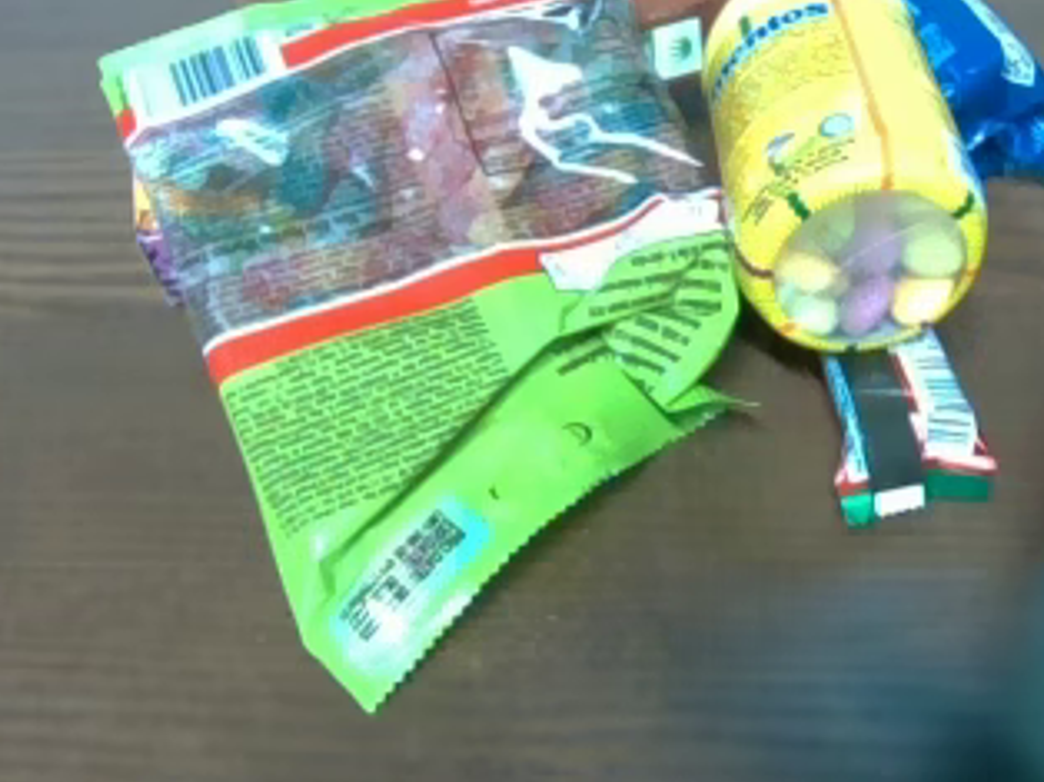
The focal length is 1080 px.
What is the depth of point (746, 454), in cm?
27.0
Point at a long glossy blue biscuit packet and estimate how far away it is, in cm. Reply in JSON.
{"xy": [995, 88], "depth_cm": 30.8}
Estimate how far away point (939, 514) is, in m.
0.258
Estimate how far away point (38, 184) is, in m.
0.339
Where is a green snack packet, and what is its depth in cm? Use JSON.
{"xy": [420, 174], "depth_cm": 25.8}
